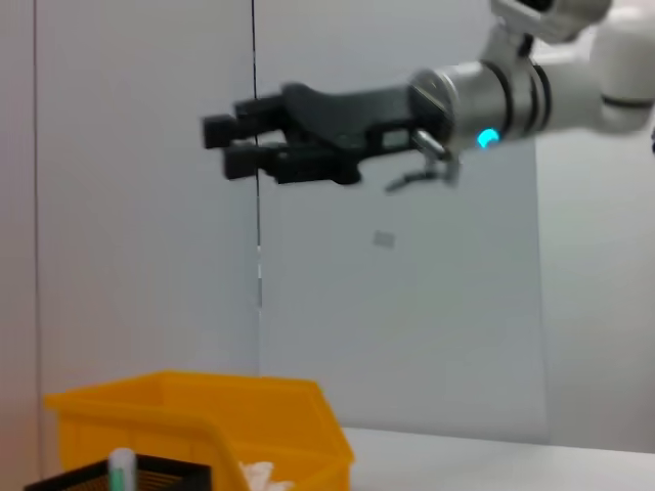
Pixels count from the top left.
what depth is pixel 71,88 at
[a] 0.618 m [b] 1.151 m

[a]

Determine whether pixel 194,29 or pixel 585,394 is closer to the camera.
[a] pixel 585,394 [b] pixel 194,29

[b]

What depth does the camera see pixel 219,269 at?
[a] 0.542 m [b] 0.842 m [c] 0.225 m [d] 0.349 m

[b]

